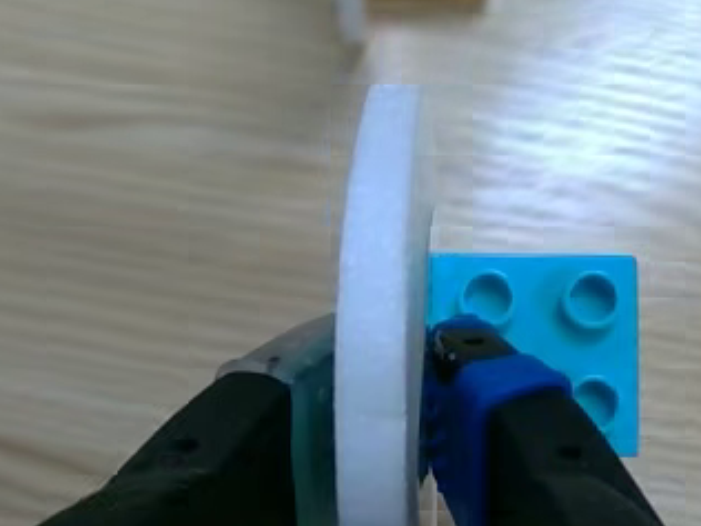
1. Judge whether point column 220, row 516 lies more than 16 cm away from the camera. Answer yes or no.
No
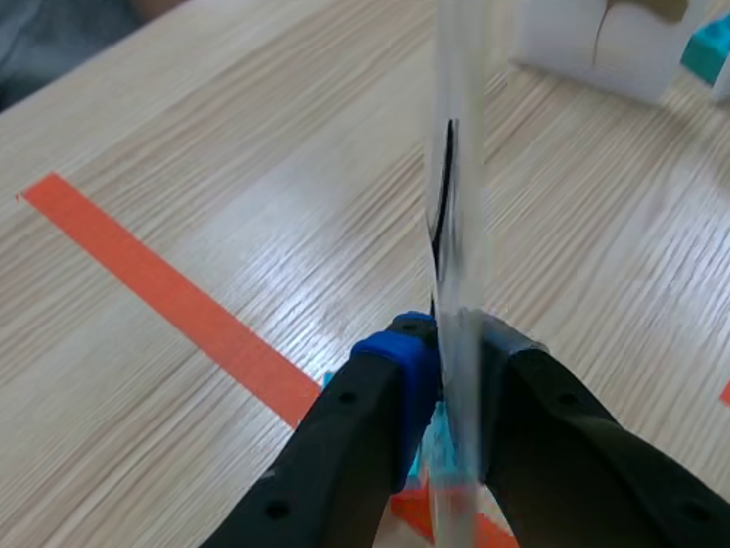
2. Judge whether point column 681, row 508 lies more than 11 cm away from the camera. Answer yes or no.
No
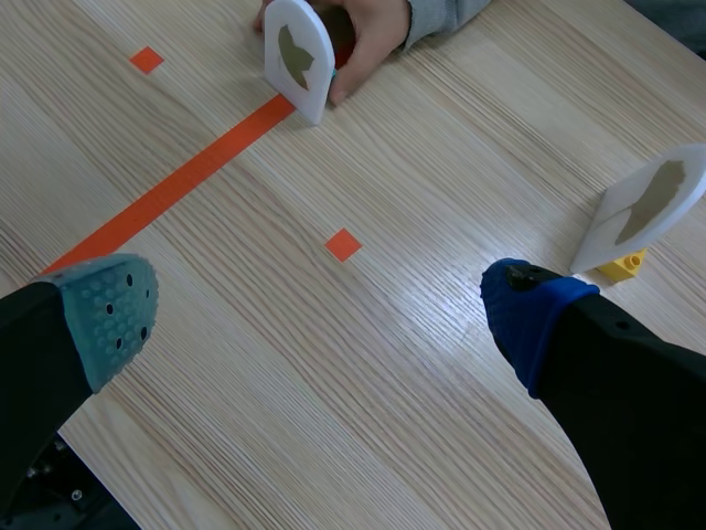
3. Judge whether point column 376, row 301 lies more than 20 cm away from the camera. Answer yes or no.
Yes
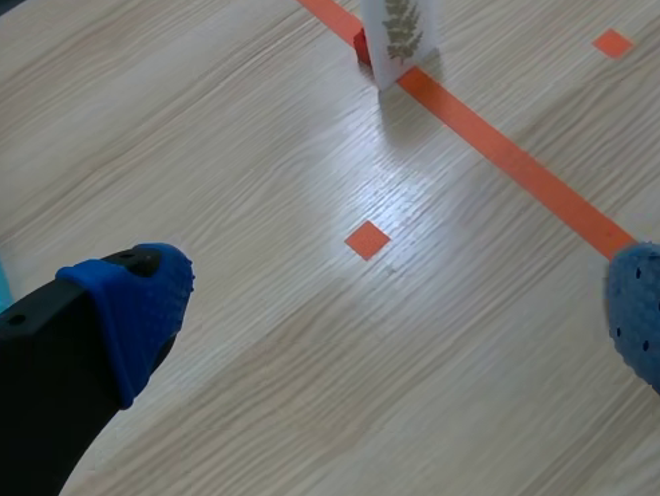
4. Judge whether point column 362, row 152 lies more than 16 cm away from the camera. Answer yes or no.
Yes
